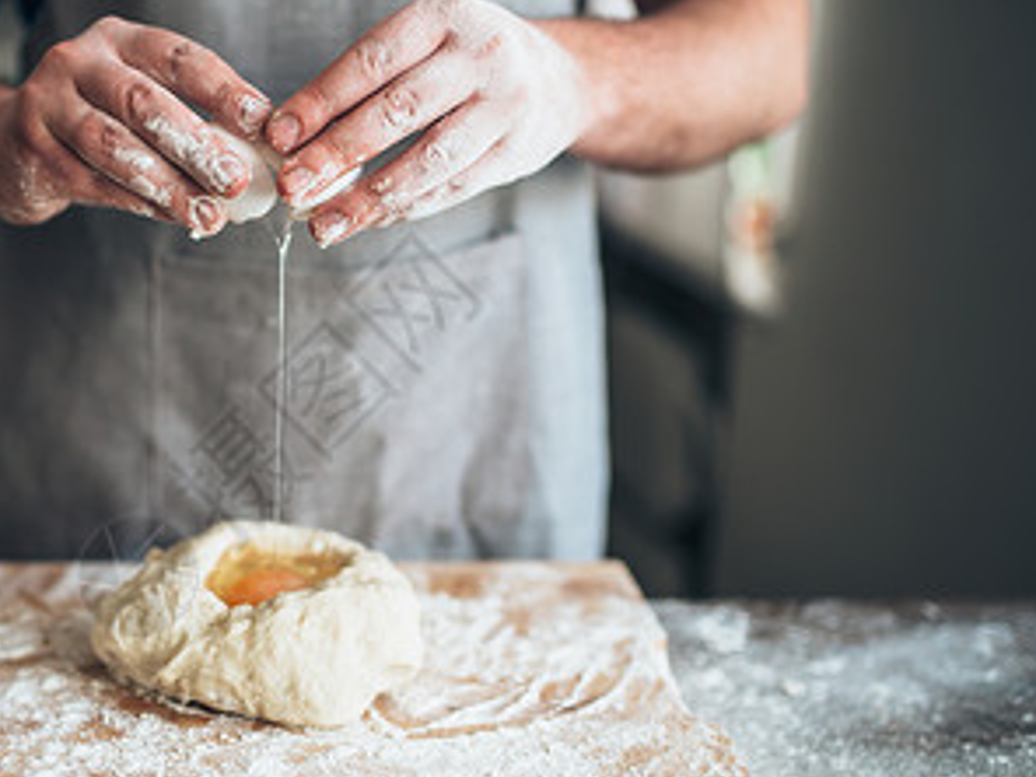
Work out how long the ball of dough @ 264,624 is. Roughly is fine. 150 millimeters
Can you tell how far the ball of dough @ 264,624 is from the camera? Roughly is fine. 941 millimeters
